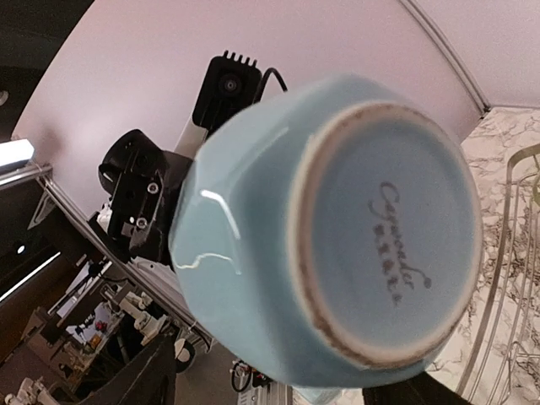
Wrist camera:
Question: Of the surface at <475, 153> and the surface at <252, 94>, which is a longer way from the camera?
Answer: The surface at <475, 153>.

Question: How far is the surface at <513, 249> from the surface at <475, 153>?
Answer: ~28.2 centimeters.

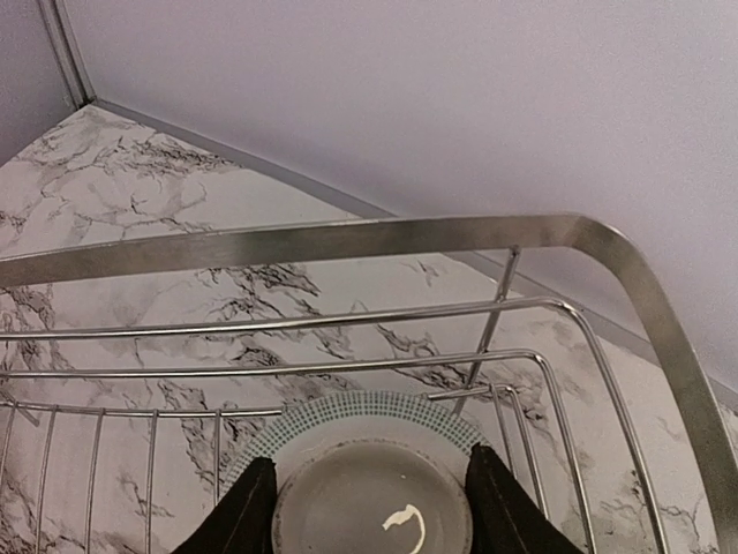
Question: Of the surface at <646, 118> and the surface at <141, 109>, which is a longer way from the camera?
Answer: The surface at <141, 109>.

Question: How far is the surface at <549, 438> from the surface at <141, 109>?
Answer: ~47.7 centimeters.

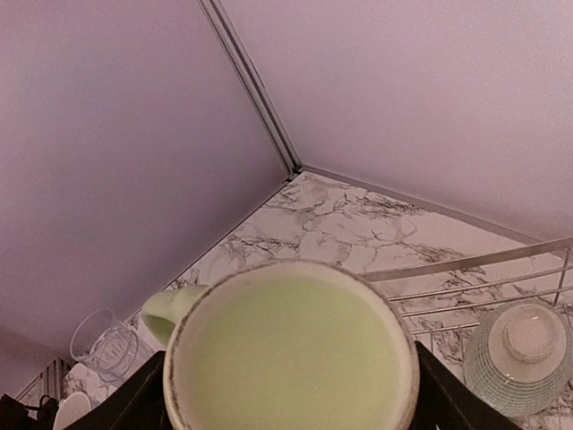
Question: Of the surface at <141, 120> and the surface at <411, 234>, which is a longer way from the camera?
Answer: The surface at <141, 120>.

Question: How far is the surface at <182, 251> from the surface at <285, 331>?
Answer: ~61.7 centimeters.

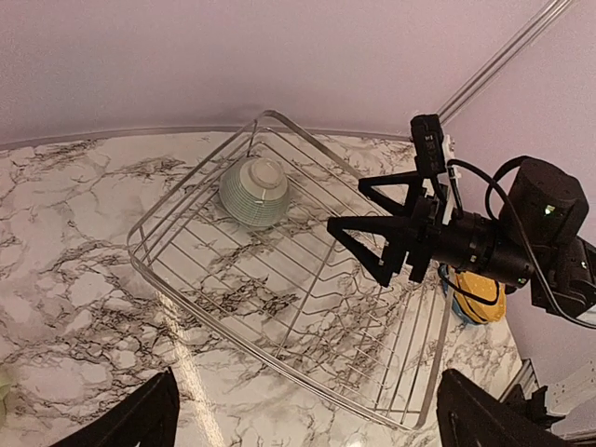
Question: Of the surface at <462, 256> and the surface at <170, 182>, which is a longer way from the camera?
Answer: The surface at <170, 182>.

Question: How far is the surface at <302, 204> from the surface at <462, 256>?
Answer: ~32.3 centimeters.

